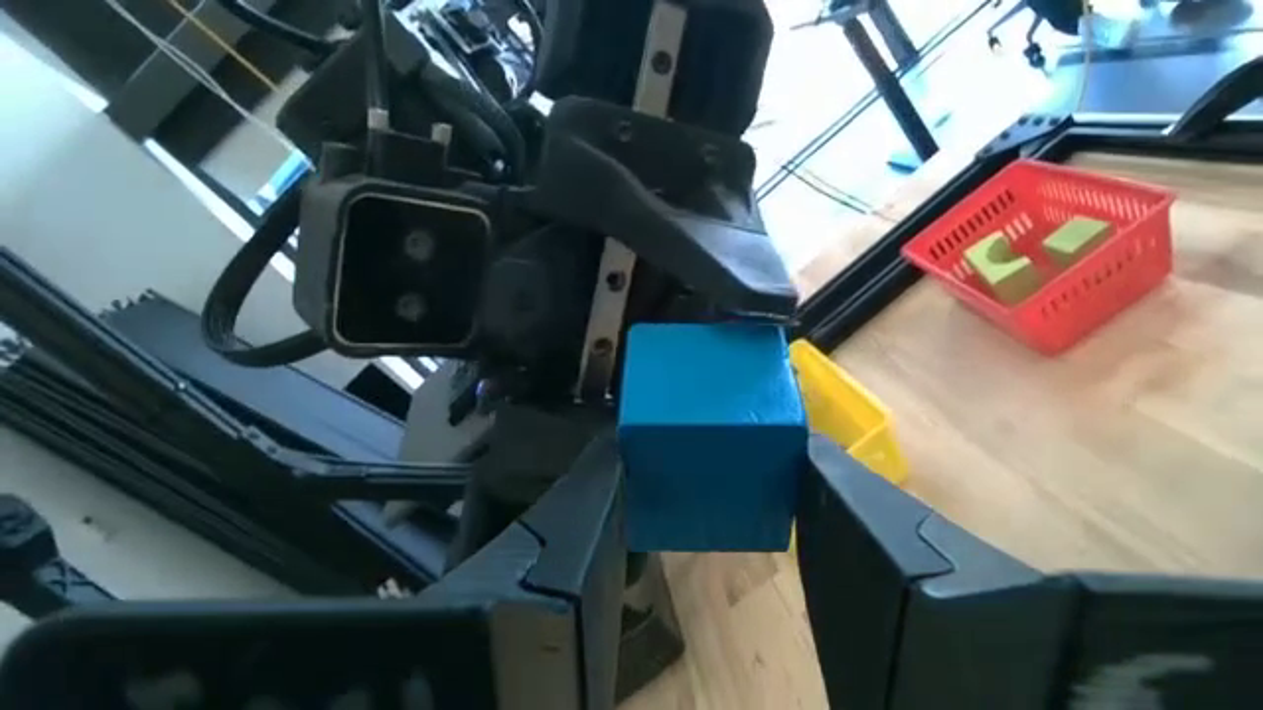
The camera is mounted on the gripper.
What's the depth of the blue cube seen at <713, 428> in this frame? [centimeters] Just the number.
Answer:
9.9
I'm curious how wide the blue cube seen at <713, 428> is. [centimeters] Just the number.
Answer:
2.9
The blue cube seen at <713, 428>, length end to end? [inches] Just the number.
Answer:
1.6
